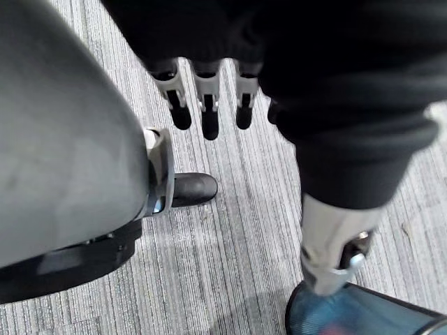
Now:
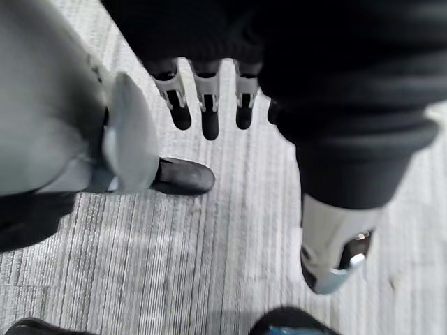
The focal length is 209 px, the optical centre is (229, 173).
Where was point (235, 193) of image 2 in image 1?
[240, 187]
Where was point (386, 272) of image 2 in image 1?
[398, 222]
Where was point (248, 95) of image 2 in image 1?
on the gripper
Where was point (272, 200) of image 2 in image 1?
[275, 185]
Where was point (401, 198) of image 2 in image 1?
hidden
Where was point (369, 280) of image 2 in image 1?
[382, 233]
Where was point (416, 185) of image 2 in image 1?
hidden
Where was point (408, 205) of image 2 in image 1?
hidden
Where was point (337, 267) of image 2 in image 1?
on the gripper
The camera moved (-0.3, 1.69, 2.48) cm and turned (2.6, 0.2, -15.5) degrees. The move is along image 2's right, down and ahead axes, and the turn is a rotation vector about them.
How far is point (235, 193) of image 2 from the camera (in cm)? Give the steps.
Match in image 1: (240, 187)
Lens distortion: small
Without the rotation = (240, 187) rotated by (-2.6, -0.2, 15.5) degrees = (234, 199)
Parallax in y = 199 - 193 = 6 px, too small to triangulate
Depth ≈ 42.5 cm
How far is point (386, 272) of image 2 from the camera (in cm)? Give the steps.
Match in image 1: (398, 222)
Lens distortion: small
Without the rotation = (398, 222) rotated by (-2.6, -0.2, 15.5) degrees = (379, 276)
Parallax in x = 379 - 386 = -7 px, too small to triangulate
Depth ≈ 47.1 cm
